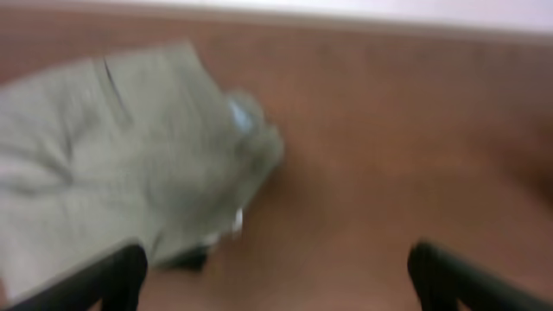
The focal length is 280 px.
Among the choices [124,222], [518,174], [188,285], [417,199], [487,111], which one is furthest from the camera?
[487,111]

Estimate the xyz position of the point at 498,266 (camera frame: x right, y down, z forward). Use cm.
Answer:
(29.7, 15.0, 37.5)

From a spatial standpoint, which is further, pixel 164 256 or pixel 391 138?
pixel 391 138

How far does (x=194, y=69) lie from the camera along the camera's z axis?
0.351m

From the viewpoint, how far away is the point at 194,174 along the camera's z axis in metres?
0.248

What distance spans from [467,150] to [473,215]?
0.113 m

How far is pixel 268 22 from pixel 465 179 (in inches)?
17.41

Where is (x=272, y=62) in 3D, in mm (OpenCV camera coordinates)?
(-11, -165, 496)

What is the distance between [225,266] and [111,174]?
0.174 meters

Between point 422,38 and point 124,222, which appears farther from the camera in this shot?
point 422,38

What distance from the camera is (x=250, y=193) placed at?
13.26 inches

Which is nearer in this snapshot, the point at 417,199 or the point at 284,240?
the point at 284,240

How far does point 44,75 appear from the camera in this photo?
28.5 centimetres

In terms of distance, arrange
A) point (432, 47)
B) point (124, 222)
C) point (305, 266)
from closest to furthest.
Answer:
point (124, 222), point (305, 266), point (432, 47)

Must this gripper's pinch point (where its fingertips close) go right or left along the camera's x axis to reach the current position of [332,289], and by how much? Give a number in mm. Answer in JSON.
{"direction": "right", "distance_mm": 66}

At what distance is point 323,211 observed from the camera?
382 mm

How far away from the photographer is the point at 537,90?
1.796 feet

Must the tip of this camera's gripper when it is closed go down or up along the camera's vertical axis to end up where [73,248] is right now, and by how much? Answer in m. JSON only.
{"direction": "down", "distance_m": 0.033}

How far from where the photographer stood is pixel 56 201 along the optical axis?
8.17 inches

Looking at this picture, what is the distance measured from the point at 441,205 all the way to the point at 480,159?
0.122m

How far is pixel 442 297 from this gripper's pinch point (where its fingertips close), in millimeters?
51

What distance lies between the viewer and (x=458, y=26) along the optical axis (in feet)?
2.011

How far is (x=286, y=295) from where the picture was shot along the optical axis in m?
0.329

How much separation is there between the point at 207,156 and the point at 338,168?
0.220 m

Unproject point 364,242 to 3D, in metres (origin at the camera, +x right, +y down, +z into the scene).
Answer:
(0.113, 0.114, 0.369)

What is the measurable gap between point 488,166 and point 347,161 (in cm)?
23.7

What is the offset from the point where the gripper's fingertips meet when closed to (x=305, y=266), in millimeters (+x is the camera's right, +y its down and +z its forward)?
(34, 103, 251)
